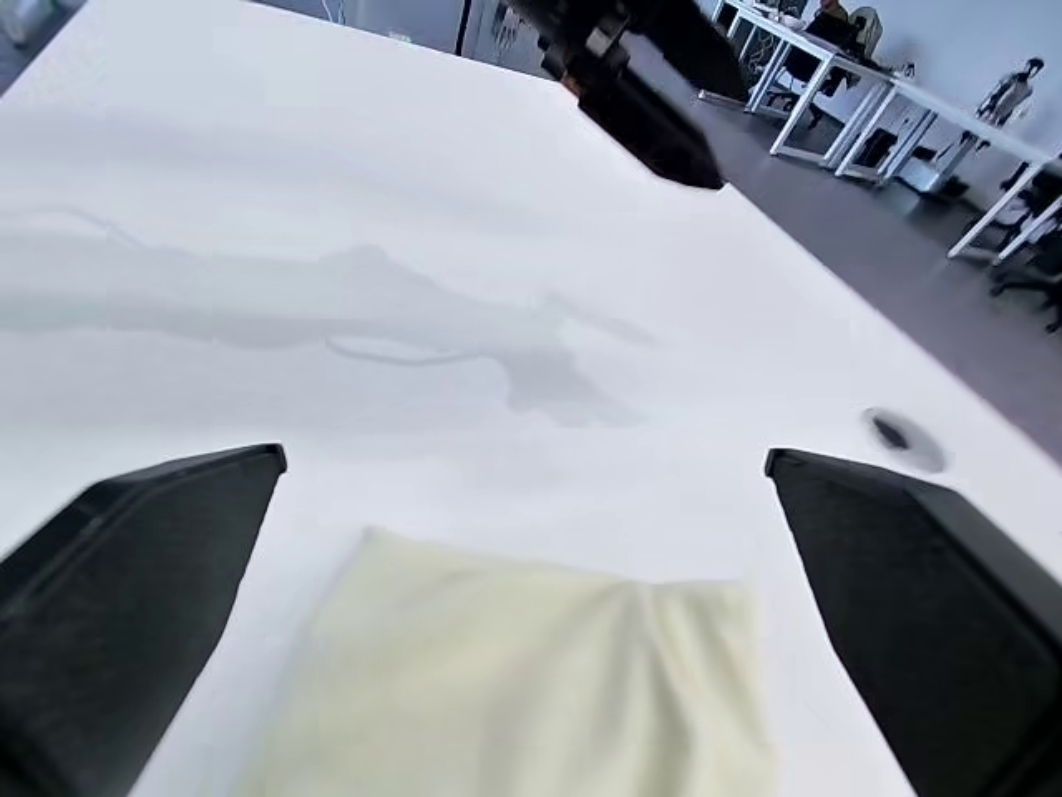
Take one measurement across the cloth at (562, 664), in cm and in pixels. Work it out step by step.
True span ≈ 16.7 cm
Edge pixels: (299, 664), (754, 664)
Span in pixels = 754 − 299 = 455 px
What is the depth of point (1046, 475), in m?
0.366
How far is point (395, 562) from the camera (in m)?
0.188
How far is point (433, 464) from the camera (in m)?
0.228
